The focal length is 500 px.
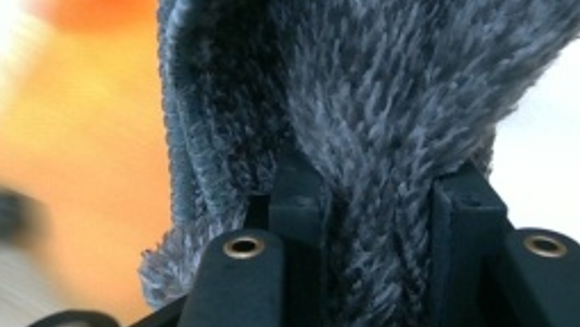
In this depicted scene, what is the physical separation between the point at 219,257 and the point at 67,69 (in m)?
0.269

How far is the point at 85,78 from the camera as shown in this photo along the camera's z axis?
29.3cm

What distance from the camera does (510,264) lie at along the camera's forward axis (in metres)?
0.066

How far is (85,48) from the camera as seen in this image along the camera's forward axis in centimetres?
30.6

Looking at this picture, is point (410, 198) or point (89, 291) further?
point (89, 291)

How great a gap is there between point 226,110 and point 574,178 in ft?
0.614

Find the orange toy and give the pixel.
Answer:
(89, 126)

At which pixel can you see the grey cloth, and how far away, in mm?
[410,57], 75 mm

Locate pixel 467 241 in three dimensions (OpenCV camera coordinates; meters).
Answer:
(0.027, 0.012, 0.073)

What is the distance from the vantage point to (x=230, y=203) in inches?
3.68

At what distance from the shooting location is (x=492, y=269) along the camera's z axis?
2.77 inches

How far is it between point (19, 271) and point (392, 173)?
23.0cm

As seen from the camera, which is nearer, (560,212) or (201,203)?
(201,203)

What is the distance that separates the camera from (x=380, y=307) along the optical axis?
81 millimetres

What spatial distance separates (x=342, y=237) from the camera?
8.2cm

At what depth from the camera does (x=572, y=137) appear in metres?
0.224

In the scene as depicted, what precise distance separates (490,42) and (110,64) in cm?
26.6

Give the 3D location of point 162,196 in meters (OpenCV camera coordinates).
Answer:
(-0.061, 0.016, 0.245)

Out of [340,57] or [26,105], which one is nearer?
[340,57]
